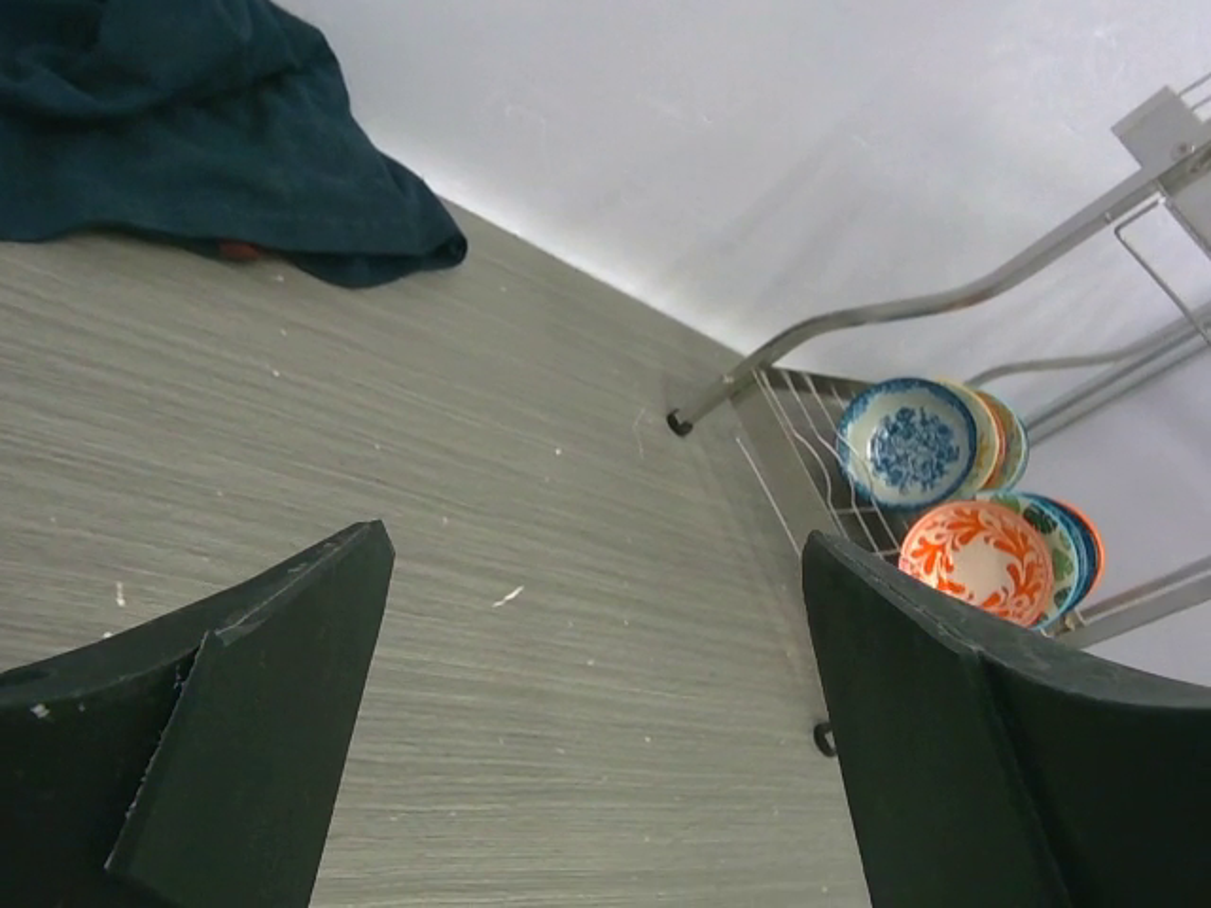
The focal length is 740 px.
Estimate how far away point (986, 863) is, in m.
0.079
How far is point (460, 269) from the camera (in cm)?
54.6
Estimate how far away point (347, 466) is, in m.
0.396
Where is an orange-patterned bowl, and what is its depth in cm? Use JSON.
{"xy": [973, 549], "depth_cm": 61.7}
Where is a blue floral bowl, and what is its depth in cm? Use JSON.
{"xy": [905, 434], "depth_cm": 67.8}
